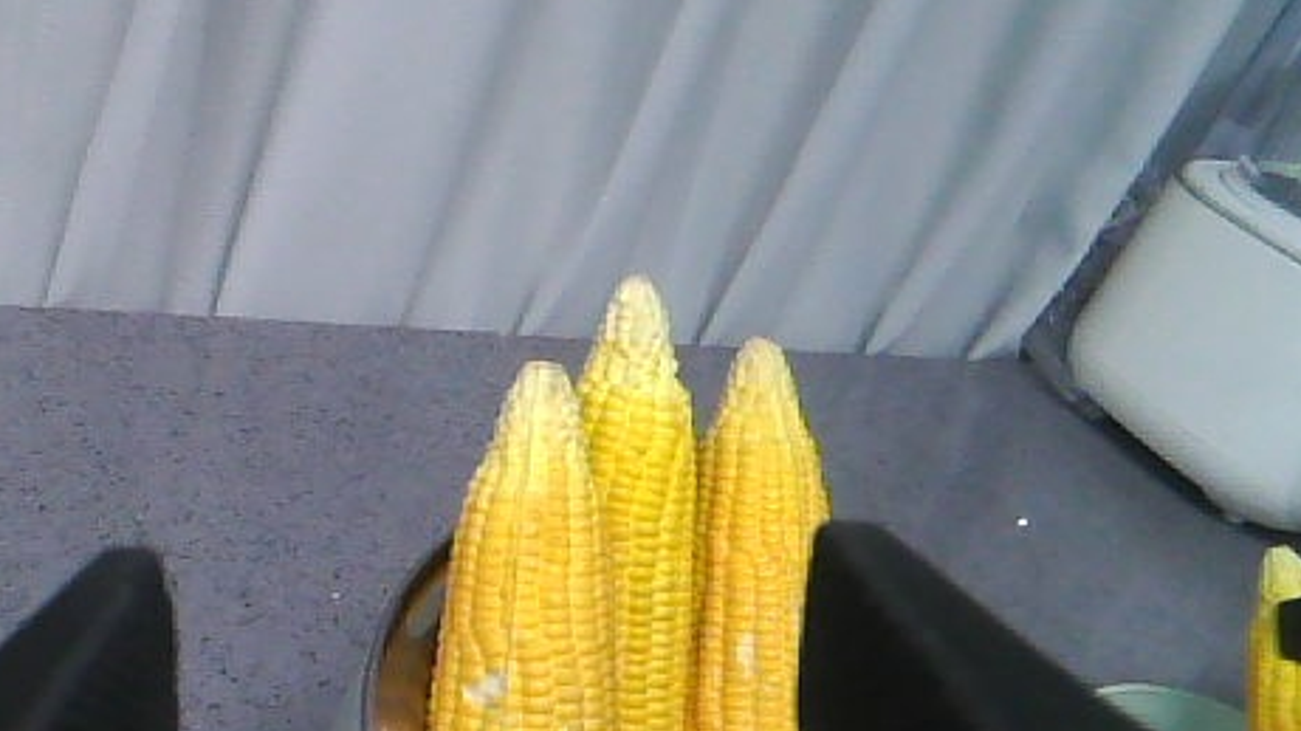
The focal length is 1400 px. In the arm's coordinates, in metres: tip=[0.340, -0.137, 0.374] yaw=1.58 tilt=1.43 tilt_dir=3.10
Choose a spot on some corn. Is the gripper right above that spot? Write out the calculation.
Corn: at (526, 661)
Spot straight below the gripper: below the image
Gap right in the image ≈ 0.063 m
Gap up in the image ≈ 0.161 m
Image right, in the arm's axes = (cos(yaw), sin(yaw)) = (cos(1.58), sin(1.58)) = (-0.009, 1.000)
Image up, in the arm's axes = (-sin(yaw), cos(yaw)) = (-1.000, -0.009)
Move = gap right · image right + gap up · image up = 0.063 · (-0.009, 1.000) + 0.161 · (-1.000, -0.009) = (-0.162, 0.062) m
Goal = tip + move = (0.340, -0.137) + (-0.162, 0.062) = (0.178, -0.075) m
Distance to move = √((-0.162)² + 0.062²) = 0.173 m
Lined up (within 0.02 m)? 0.173 ≥ 0.02, so no
